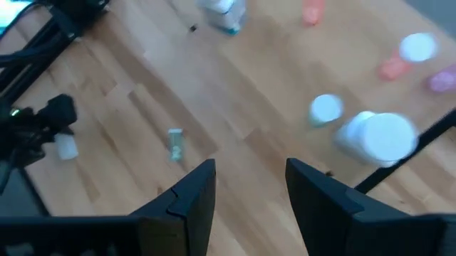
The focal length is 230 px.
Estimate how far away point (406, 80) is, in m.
0.261
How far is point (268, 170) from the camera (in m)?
0.432
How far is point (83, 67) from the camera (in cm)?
55.2
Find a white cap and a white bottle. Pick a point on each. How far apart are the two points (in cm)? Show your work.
White cap: at (418, 45), depth ≈ 20.5 cm
White bottle: at (224, 11), depth ≈ 26.0 cm
Offset in the image plane ≈ 18.6 cm
Depth offset = 26.0 - 20.5 = 5.5 cm
Distance = √(offset in the image plane² + depth offset²) = √(18.6² + 5.5²) = 19.4 cm
